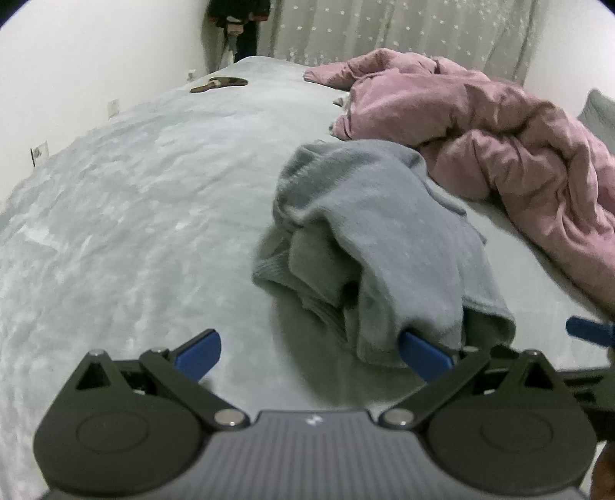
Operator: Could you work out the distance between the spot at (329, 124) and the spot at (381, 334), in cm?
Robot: 54.2 cm
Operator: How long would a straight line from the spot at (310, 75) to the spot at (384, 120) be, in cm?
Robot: 76.7 cm
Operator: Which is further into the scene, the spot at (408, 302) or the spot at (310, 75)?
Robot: the spot at (310, 75)
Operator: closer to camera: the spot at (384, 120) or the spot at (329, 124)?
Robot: the spot at (384, 120)
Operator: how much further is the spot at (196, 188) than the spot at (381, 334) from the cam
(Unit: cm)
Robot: 17.3 cm
